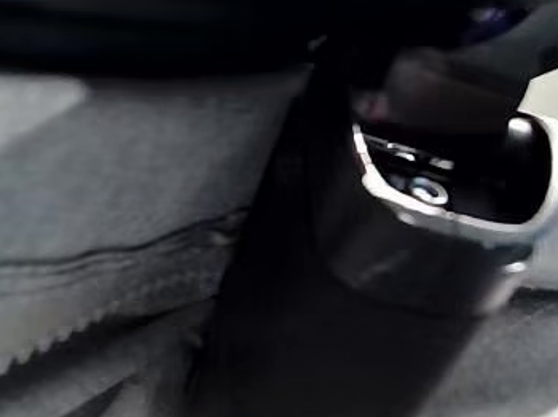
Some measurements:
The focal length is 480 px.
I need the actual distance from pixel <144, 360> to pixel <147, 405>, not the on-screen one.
1.0cm

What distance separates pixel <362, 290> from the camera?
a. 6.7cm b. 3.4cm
a.

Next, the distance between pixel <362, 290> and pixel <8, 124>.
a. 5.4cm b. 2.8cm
a.

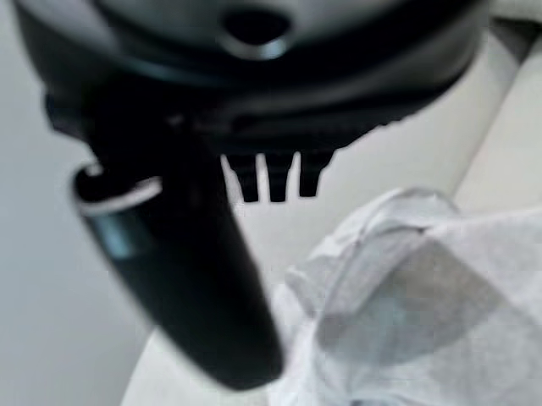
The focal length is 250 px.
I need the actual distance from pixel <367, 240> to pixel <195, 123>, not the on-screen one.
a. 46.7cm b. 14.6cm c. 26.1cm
b.

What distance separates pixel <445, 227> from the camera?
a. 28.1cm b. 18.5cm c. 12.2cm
c.

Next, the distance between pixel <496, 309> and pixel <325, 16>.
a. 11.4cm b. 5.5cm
a.

